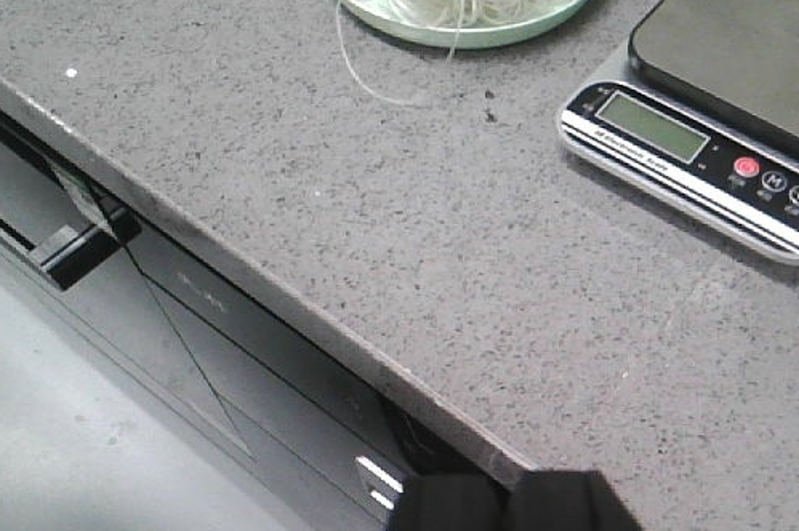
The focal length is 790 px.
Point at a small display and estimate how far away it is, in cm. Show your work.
Location: (673, 138)
Opposite edges: (606, 104), (699, 151)
Size in pixels = √((699 - 606)² + (151 - 104)²) = 104 px
True size ≈ 5.3 cm
Distance = focal length · true size / size in pixels = 790 · 5.3 / 104 = 40.3 cm
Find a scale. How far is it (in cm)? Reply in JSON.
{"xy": [758, 103], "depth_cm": 38.7}
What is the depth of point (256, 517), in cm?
114.9
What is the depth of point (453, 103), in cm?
43.0
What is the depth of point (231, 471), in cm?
118.3
